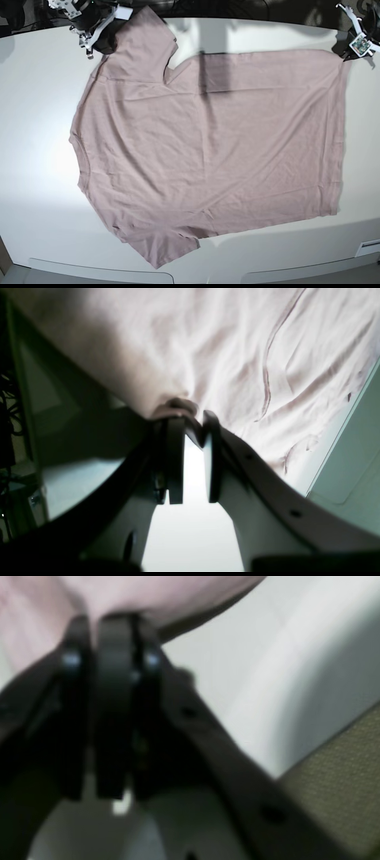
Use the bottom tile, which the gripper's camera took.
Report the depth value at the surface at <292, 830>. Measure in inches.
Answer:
2.6 in
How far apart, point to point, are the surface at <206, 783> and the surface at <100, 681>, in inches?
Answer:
1.4 in
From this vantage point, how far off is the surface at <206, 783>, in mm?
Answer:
76 mm
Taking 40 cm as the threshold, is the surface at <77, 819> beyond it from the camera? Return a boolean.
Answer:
false
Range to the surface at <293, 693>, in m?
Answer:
0.164 m
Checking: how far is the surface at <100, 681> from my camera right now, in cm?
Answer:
9.5 cm
